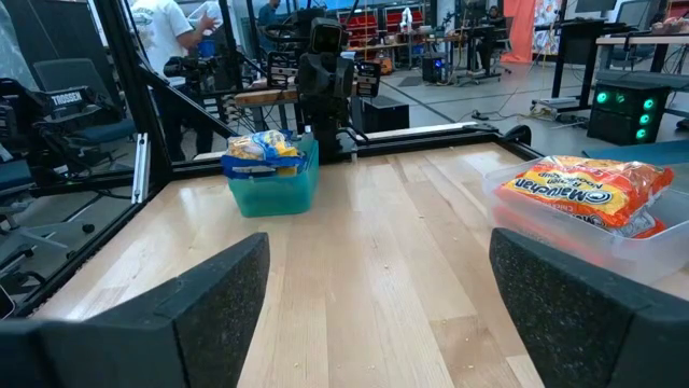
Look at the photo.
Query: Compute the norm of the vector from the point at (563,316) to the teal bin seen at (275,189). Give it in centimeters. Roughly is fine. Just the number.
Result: 49
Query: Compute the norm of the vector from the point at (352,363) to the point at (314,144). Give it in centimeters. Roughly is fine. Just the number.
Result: 43
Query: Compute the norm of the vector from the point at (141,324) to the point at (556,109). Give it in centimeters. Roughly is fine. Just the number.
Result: 480
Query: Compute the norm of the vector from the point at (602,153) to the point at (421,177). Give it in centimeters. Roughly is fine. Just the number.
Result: 306
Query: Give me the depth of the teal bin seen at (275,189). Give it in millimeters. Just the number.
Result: 534
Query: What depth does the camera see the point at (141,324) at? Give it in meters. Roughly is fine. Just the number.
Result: 0.06
